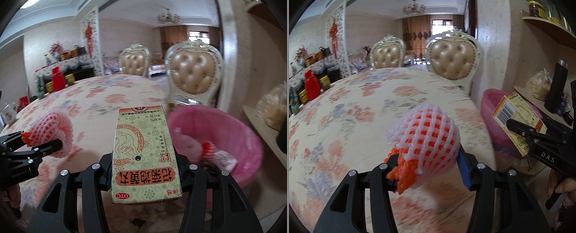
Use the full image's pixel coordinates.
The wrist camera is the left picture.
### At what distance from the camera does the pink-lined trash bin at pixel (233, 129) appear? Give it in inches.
Approximately 9.4 inches.

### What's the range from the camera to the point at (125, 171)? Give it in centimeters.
7.5 centimeters.

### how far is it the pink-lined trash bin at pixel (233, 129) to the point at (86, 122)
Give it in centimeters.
Around 42.6 centimeters.

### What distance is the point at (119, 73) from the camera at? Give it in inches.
It's about 112.5 inches away.

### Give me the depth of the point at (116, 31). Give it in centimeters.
About 294.2 centimeters.

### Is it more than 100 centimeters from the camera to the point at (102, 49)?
Yep

